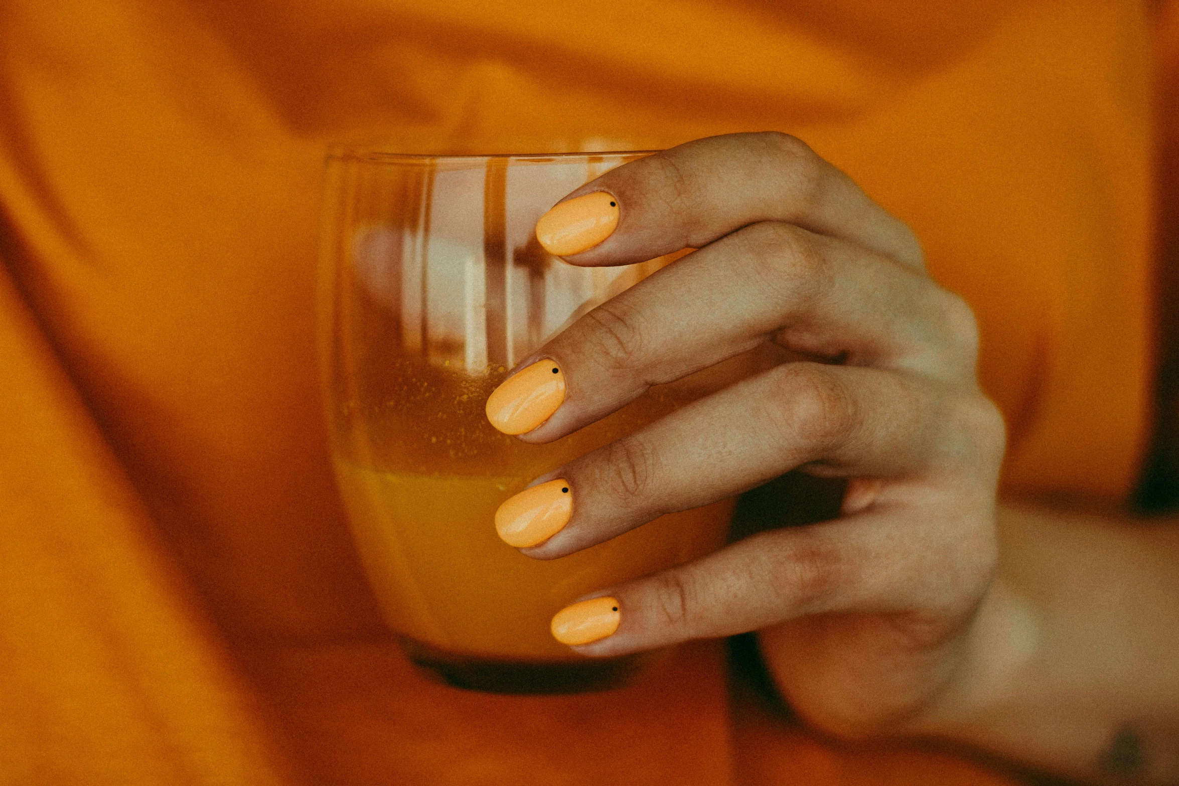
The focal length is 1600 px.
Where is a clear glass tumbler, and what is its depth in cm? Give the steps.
Position in the image: (428, 400)
Endpoints: (423, 159), (523, 692)
Apparent span = √((523 − 423)² + (692 − 159)²) = 542 px
Real span ≈ 9.3 cm
Depth = focal length × real span ÷ apparent span = 1600 × 9.3 ÷ 542 = 27.5 cm
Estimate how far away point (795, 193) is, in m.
0.262
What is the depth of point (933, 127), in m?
0.371
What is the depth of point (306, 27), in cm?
33.8
